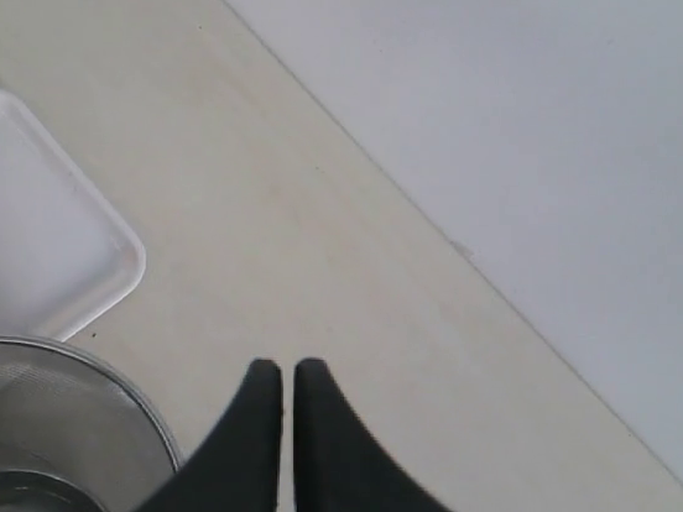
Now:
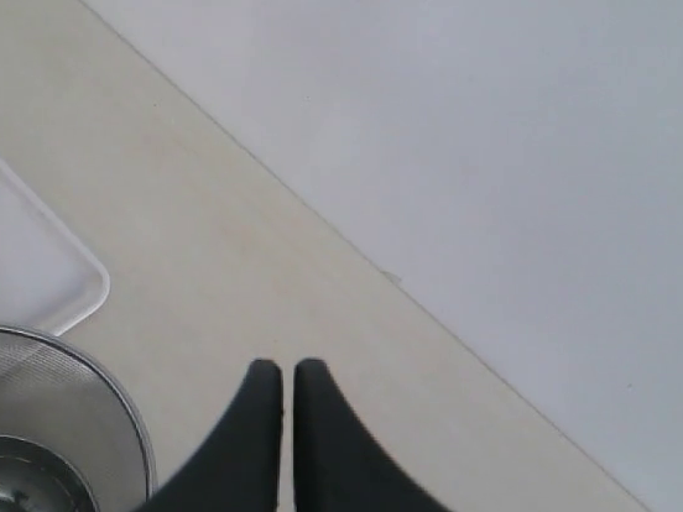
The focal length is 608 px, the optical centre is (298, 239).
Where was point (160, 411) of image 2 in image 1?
[198, 410]
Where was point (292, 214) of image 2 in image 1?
[351, 170]
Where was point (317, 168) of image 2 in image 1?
[385, 121]
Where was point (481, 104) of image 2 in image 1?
[613, 75]
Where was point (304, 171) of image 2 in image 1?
[370, 122]
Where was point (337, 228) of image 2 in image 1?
[402, 188]
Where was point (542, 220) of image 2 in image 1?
[665, 222]
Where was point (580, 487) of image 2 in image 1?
[650, 495]
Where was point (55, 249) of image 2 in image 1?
[82, 216]
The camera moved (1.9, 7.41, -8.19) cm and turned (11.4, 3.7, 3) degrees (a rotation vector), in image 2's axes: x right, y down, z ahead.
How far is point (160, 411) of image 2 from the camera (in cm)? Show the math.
Match in image 1: (198, 410)
Lens distortion: small
Without the rotation = (198, 410) rotated by (-11.4, -3.7, -3) degrees = (160, 560)
Disparity in y = 560 − 411 = 149 px
Pixels from centre = 560 − 239 = 321 px
Depth = (focal length × move down − pixels from centre × move ahead) / disparity = (608 × 7.41 − 321 × (-8.19)) / 149 = (4505.28 − (-2628.99)) / 149 = 7134.27 / 149 = 47.9 cm
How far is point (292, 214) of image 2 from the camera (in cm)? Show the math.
Match in image 1: (351, 170)
Lens distortion: small
Without the rotation = (351, 170) rotated by (-11.4, -3.7, -3) degrees = (311, 290)
Disparity in y = 290 − 214 = 76 px
Pixels from centre = 290 − 239 = 51 px
Depth = (focal length × move down − pixels from centre × move ahead) / disparity = (608 × 7.41 − 51 × (-8.19)) / 76 = (4505.28 − (-417.69)) / 76 = 4922.97 / 76 = 64.8 cm
